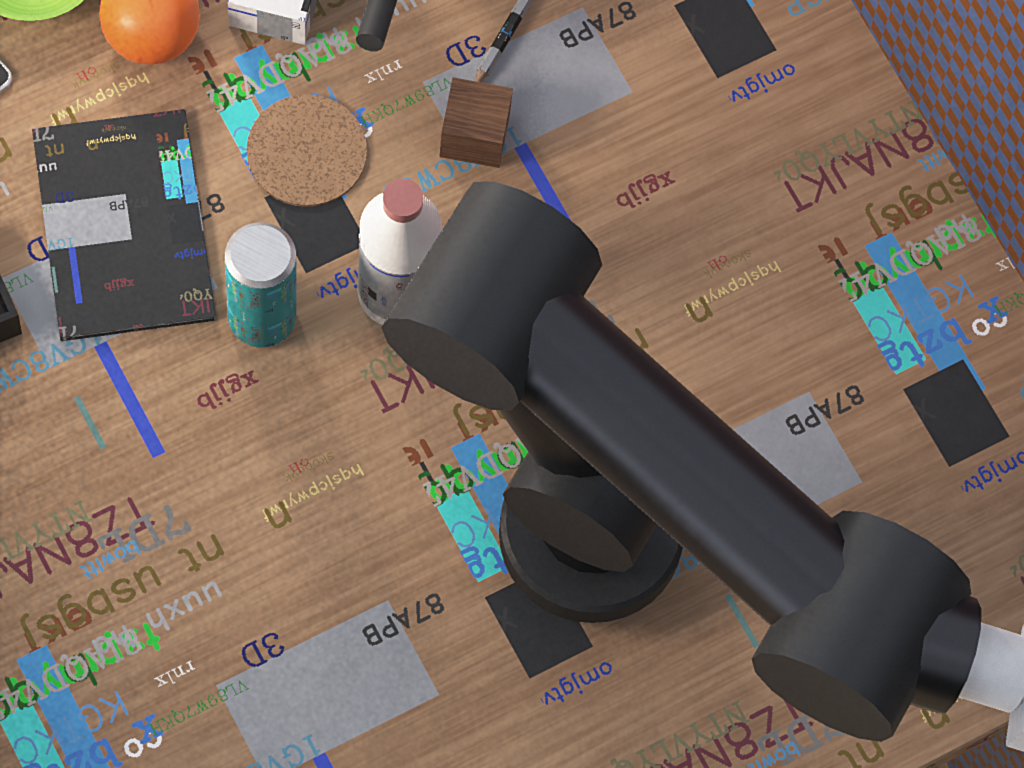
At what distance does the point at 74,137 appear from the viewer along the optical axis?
313.4cm

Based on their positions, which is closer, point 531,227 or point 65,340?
point 531,227

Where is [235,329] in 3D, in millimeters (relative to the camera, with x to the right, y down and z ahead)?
(-213, -42, 3074)

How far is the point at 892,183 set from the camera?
10.385 ft

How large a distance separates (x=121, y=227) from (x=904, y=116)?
62.9 cm

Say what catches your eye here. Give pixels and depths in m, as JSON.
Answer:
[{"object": "can", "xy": [261, 284], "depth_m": 2.967}, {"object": "block", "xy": [475, 122], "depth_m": 3.113}]

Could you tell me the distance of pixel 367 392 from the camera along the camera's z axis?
3.083 metres

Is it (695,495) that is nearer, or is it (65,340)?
(695,495)

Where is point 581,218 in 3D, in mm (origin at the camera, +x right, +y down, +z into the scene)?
(55, -130, 3142)

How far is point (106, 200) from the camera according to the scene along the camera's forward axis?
3117 millimetres

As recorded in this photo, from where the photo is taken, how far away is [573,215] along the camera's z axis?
314.2 cm

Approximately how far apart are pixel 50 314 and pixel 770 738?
645 millimetres

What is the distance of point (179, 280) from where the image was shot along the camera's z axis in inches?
121.92

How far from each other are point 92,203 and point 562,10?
1.347 ft

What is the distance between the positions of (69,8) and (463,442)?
0.468m

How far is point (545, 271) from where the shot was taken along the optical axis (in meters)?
2.682

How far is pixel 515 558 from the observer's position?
3.006 metres
